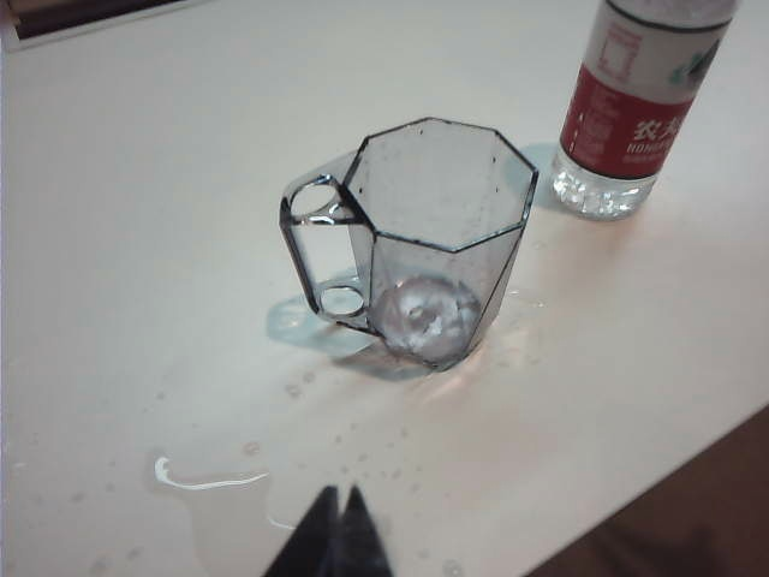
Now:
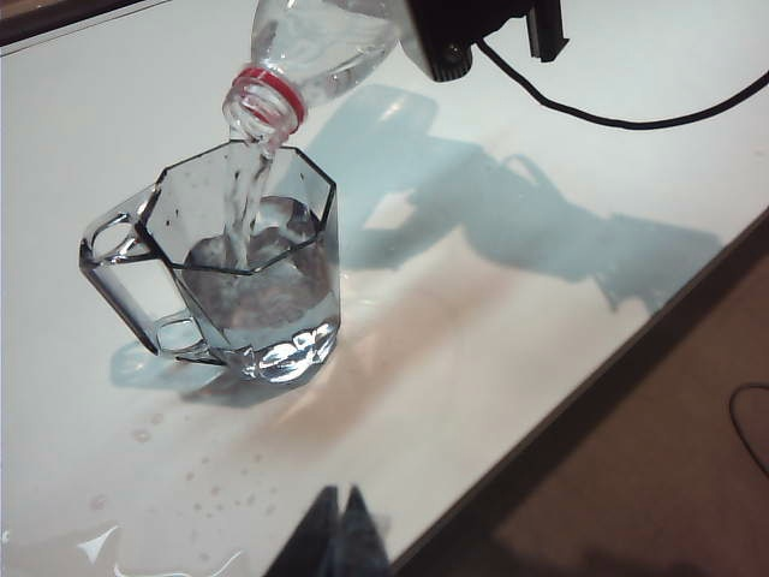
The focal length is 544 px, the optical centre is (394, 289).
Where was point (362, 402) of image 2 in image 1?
[509, 397]
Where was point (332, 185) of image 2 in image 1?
[534, 173]
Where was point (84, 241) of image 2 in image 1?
[285, 199]
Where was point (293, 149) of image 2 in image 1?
[493, 131]
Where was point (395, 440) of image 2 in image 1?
[543, 443]
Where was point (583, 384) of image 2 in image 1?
[751, 420]
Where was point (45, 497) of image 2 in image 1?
[203, 433]
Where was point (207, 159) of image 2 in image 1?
[404, 132]
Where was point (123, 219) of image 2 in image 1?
[324, 181]
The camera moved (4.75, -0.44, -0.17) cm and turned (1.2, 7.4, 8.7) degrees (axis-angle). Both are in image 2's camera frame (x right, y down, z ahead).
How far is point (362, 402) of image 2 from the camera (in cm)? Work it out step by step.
Match in image 1: (509, 397)
Lens distortion: small
Corrected for the turn = (509, 397) rotated by (-1.2, -7.4, -8.7) degrees = (453, 393)
Shift in x = 453 - 362 = 91 px
Pixels from centre = 453 - 394 = 59 px
Depth = (focal length * move right - pixels from centre * move ahead) / shift = (544 * 4.75 - 59 * (-0.17)) / 91 = (2584 - (-10.03)) / 91 = 2594.03 / 91 = 28.5 cm
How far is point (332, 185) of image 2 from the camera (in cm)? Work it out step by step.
Match in image 1: (534, 173)
Lens distortion: small
Corrected for the turn = (534, 173) rotated by (-1.2, -7.4, -8.7) degrees = (443, 173)
Shift in x = 443 - 332 = 111 px
Pixels from centre = 443 - 394 = 49 px
Depth = (focal length * move right - pixels from centre * move ahead) / shift = (544 * 4.75 - 49 * (-0.17)) / 111 = (2584 - (-8.33)) / 111 = 2592.33 / 111 = 23.4 cm
